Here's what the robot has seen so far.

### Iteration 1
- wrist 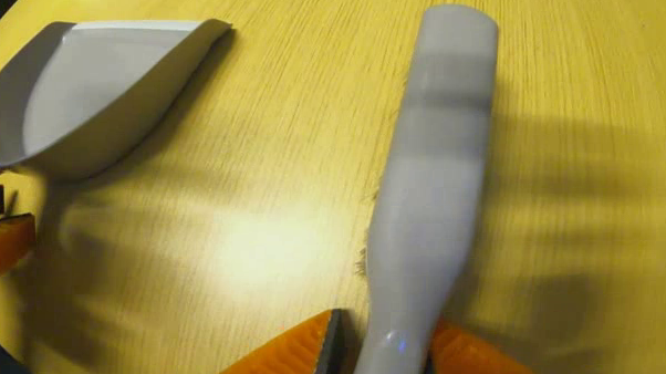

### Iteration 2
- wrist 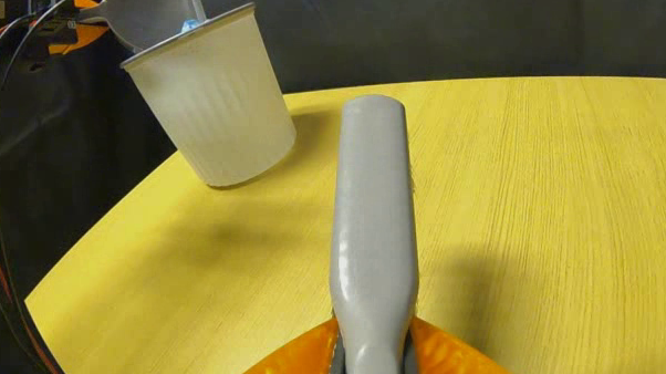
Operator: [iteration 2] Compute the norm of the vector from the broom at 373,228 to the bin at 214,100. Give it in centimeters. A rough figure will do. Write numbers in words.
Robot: Thirty-eight centimetres
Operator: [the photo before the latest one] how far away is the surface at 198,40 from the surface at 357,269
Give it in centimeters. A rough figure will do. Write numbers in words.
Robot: Nineteen centimetres
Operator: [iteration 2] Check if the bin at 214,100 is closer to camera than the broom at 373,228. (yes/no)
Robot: No
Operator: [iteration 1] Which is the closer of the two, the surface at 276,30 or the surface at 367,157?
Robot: The surface at 367,157
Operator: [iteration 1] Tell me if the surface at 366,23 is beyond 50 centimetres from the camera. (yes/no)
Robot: No
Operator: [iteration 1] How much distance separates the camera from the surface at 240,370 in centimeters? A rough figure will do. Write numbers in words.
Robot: Ten centimetres
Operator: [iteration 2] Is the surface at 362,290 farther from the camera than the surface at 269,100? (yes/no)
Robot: No
